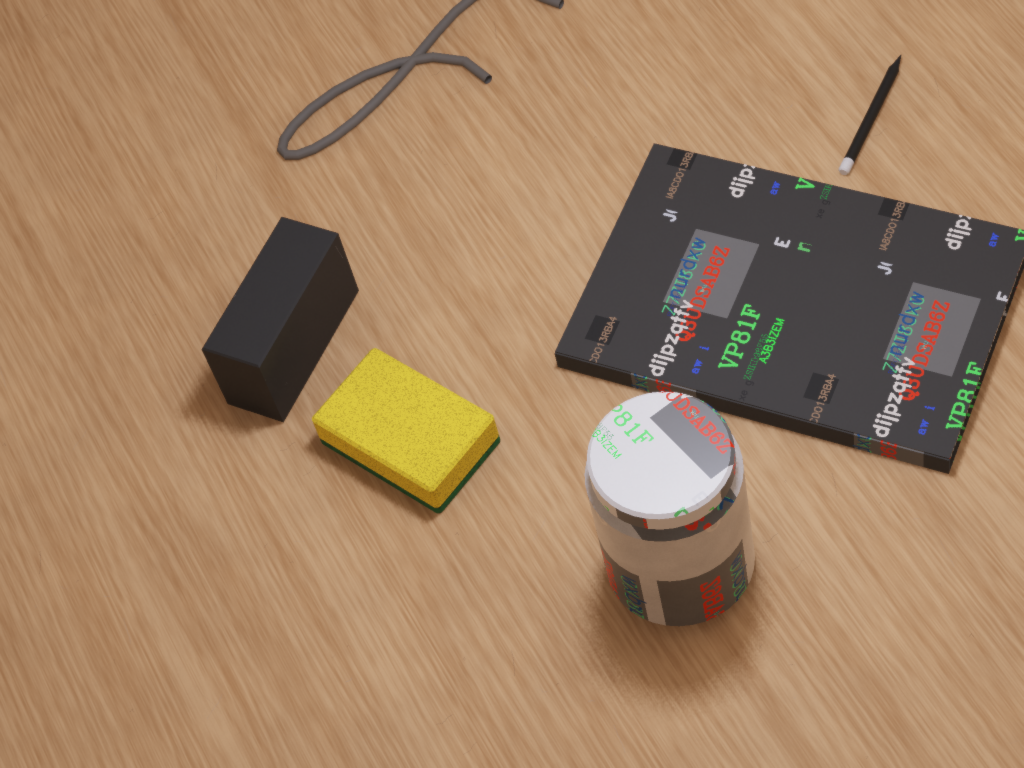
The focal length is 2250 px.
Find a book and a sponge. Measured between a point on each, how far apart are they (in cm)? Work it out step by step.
Book: at (798, 305), depth ≈ 135.9 cm
Sponge: at (406, 430), depth ≈ 133.8 cm
Offset in the image plane ≈ 24.7 cm
Depth offset = 135.9 − 133.8 = 2.1 cm
Straight-line distance = √(offset in the image plane² + depth offset²) = √(24.7² + 2.1²) = 24.8 cm
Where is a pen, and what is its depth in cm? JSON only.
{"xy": [869, 118], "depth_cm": 143.9}
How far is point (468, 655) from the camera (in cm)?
128.3
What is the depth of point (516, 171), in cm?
146.9
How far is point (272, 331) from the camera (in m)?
1.348
